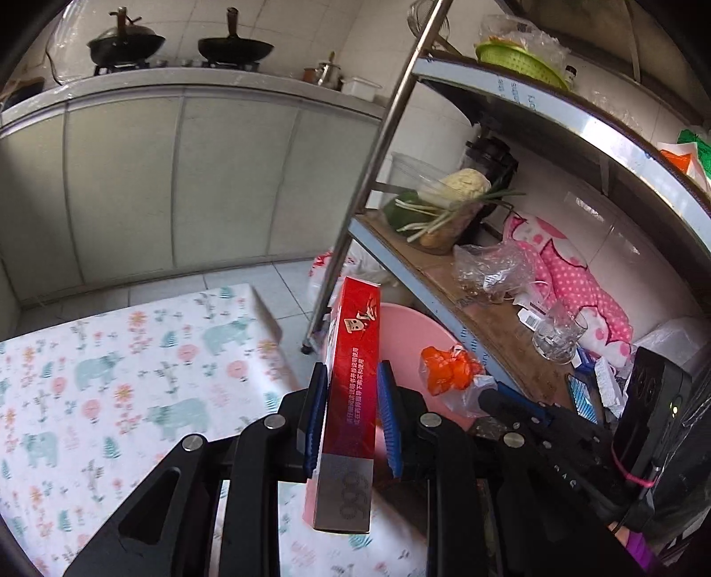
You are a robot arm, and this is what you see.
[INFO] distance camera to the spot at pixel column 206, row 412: 217 mm
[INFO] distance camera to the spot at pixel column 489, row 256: 452 mm
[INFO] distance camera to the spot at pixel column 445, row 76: 343 mm
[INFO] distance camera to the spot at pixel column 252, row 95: 615 mm
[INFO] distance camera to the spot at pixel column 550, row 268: 516 mm
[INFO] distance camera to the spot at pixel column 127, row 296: 763 mm
